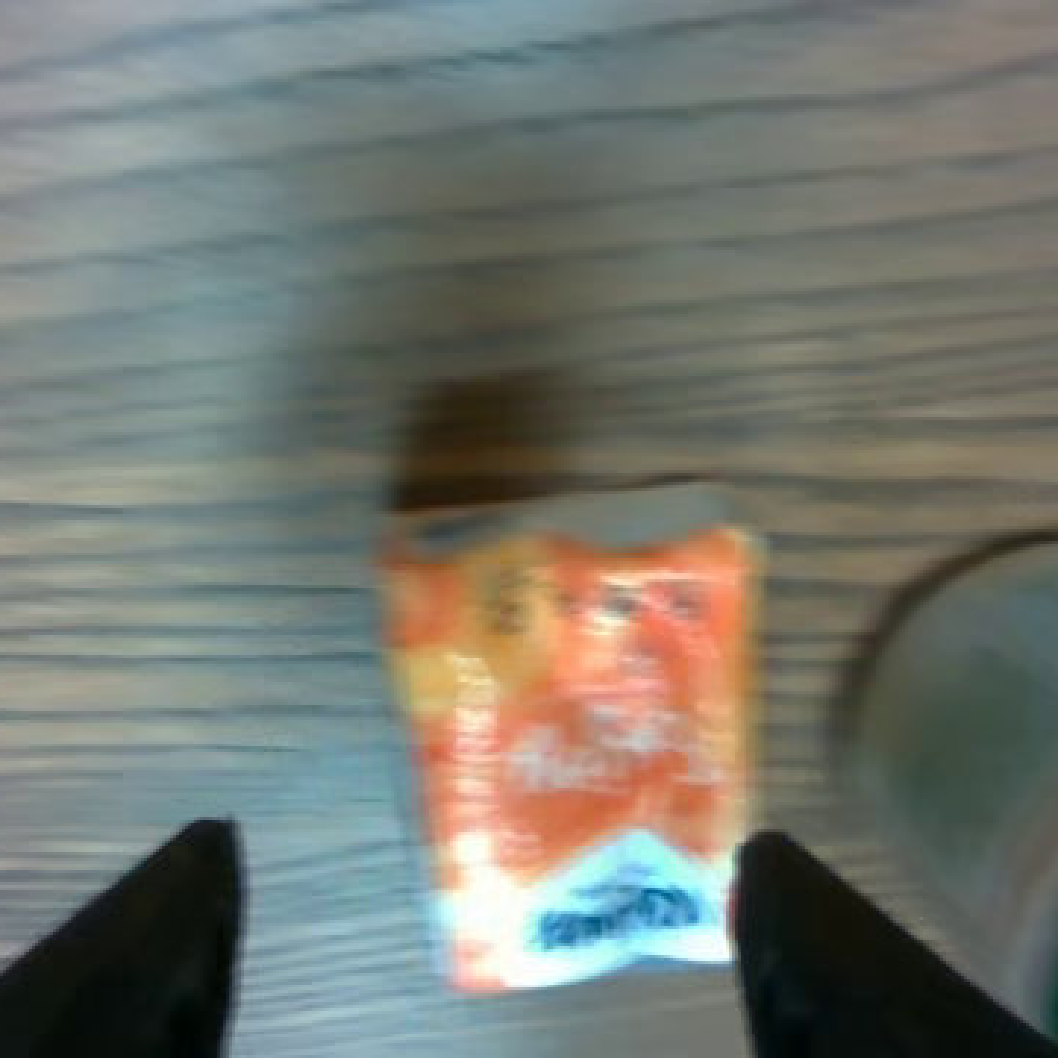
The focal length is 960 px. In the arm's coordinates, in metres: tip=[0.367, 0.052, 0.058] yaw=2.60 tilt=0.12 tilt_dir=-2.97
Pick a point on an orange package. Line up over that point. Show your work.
Orange package: at (574, 598)
Spot straight below the gripper: (470, 716)
Offset right in the image ≈ 0.013 m
Offset up in the image ≈ 0.016 m
Image right, in the arm's axes = (cos(yaw), sin(yaw)) = (cos(2.60), sin(2.60)) = (-0.857, 0.516)
Image up, in the arm's axes = (-sin(yaw), cos(yaw)) = (-0.516, -0.857)
Move = offset right × image right + offset up × image up = 0.013 × (-0.857, 0.516) + 0.016 × (-0.516, -0.857) = (-0.019, -0.007) m
New position = tip + move = (0.367, 0.052) + (-0.019, -0.007) = (0.348, 0.045) m
Length of the move = √((-0.019)² + (-0.007)²) = 0.02025 m
Lined up before the move (within 0.02 m)? 0.02025 ≥ 0.02, so no
